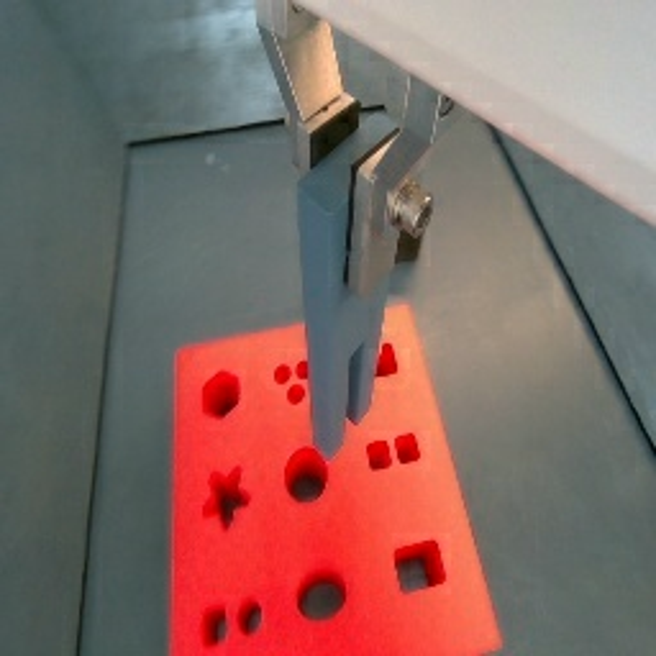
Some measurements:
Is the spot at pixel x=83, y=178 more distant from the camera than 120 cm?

no

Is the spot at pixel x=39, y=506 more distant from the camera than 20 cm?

yes

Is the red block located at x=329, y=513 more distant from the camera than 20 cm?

yes

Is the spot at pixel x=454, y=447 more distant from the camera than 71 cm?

no

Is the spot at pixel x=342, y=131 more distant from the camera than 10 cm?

yes

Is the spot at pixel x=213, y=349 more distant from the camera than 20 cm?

yes

